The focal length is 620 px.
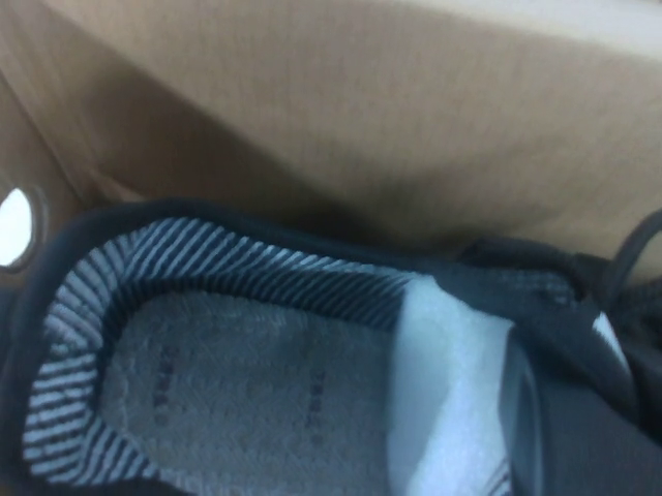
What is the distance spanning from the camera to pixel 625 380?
0.095 metres

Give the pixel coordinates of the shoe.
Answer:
(227, 351)

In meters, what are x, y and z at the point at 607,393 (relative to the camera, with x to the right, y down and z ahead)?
(0.041, 0.020, 0.091)

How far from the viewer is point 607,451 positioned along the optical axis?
0.075 m

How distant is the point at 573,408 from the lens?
8.7 cm

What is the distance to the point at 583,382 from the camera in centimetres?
9.3

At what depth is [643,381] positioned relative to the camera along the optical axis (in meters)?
0.095

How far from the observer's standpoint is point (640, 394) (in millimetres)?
92

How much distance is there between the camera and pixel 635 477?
0.069 meters

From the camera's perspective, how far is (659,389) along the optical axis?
0.092 metres

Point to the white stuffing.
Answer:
(445, 351)

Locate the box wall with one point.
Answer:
[362, 123]
